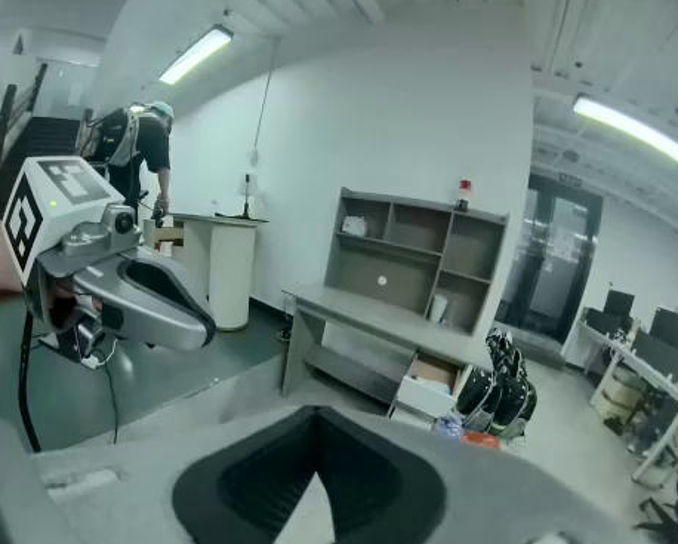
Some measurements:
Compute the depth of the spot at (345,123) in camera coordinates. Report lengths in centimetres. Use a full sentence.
From the lens, the spot at (345,123) is about 139.5 centimetres away.
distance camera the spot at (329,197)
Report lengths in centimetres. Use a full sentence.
From the viewpoint of this photo, the spot at (329,197) is 148.5 centimetres away.
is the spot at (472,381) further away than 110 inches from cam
no
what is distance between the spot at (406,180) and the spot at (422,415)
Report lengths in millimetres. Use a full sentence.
The estimated distance from the spot at (422,415) to the spot at (406,180) is 1228 millimetres.
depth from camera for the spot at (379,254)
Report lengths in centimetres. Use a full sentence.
The spot at (379,254) is at a depth of 134.2 centimetres.
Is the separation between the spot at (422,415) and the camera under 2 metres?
yes
